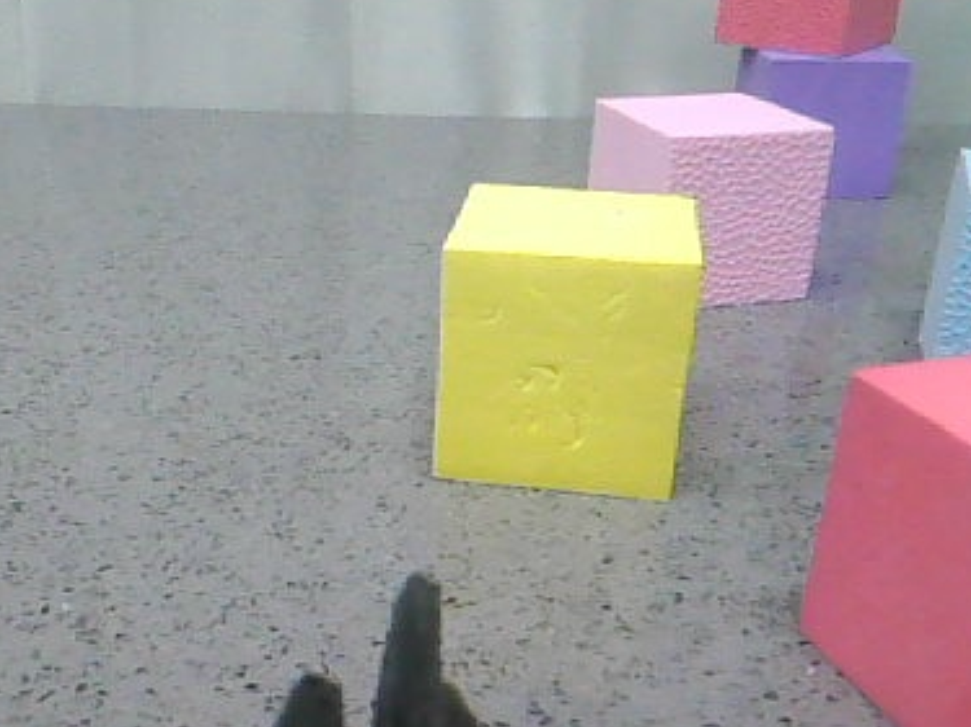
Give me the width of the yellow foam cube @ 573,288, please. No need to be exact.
2 in
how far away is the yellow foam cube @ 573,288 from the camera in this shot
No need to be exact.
12 in
